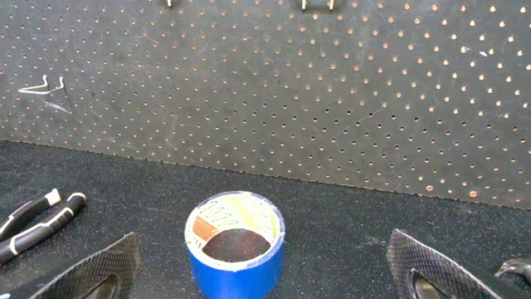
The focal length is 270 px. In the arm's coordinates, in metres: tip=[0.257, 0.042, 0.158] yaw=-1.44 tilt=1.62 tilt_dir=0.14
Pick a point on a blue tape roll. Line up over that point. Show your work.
Blue tape roll: at (235, 246)
Spot straight below the gripper: below the image
Offset right in the image ≈ -0.036 m
Offset up in the image ≈ 0.113 m
Image right, in the arm's axes = (cos(yaw), sin(yaw)) = (cos(-1.44), sin(-1.44)) = (0.130, -0.991)
Image up, in the arm's axes = (-sin(yaw), cos(yaw)) = (0.991, 0.130)
Move = offset right × image right + offset up × image up = -0.036 × (0.130, -0.991) + 0.113 × (0.991, 0.130) = (0.107, 0.050) m
Goal = tip + move = (0.257, 0.042) + (0.107, 0.050) = (0.364, 0.092) m
Length of the move = √(0.107² + 0.050²) = 0.118 m
Lined up before moving (within 0.02 m)? 0.118 ≥ 0.02, so no
